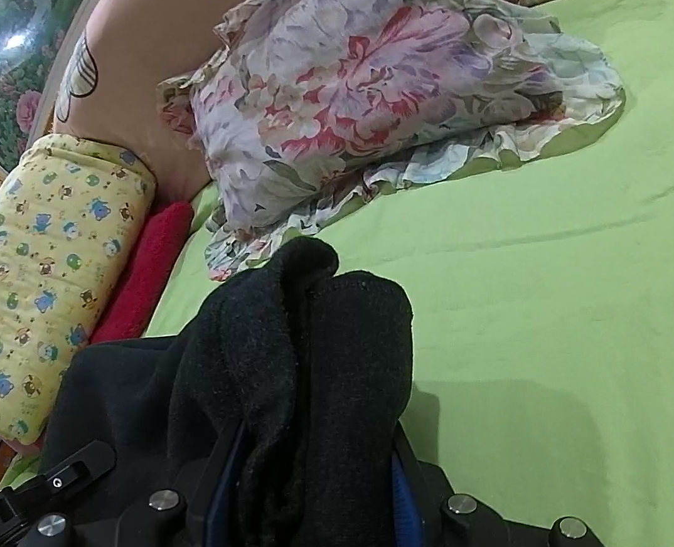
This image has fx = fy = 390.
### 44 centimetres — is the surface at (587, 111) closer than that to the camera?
Yes.

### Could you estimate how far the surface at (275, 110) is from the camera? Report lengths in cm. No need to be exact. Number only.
34

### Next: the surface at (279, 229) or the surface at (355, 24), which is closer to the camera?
surface at (355, 24)

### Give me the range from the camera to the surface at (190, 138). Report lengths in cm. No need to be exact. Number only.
50

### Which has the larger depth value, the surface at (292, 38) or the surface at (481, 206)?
surface at (292, 38)

